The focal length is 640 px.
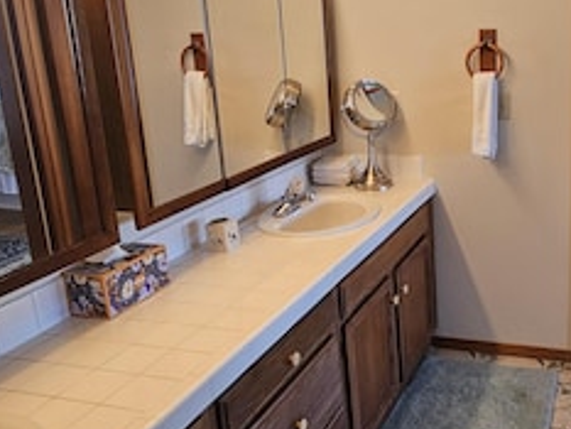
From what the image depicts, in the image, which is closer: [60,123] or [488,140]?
[60,123]

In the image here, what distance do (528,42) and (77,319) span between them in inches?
66.3

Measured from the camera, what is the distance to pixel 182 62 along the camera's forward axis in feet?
6.37

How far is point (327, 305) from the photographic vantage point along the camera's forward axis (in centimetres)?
180

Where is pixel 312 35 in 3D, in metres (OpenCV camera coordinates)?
(0.11, -0.68, 2.45)

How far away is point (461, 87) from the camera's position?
2371mm

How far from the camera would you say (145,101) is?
5.98 feet

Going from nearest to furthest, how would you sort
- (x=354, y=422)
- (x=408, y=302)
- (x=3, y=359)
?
(x=3, y=359) < (x=354, y=422) < (x=408, y=302)

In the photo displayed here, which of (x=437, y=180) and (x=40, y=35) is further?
(x=437, y=180)

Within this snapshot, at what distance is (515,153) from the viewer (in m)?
2.36

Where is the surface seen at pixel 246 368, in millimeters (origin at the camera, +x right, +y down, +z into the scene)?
(-66, 328, 1471)

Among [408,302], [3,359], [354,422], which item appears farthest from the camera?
[408,302]

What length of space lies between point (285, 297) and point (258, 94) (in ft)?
2.89

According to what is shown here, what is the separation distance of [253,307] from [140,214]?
16.9 inches

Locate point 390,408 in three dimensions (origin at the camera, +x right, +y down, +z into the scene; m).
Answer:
(0.39, 0.69, 2.30)

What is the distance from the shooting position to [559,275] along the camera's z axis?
2.46 meters

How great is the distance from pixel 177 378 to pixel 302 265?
21.9 inches

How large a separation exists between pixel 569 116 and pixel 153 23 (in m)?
1.46

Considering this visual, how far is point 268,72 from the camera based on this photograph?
228 centimetres

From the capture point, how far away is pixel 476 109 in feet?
7.55

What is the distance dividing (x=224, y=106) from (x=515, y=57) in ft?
3.51

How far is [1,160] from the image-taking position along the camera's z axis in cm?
155
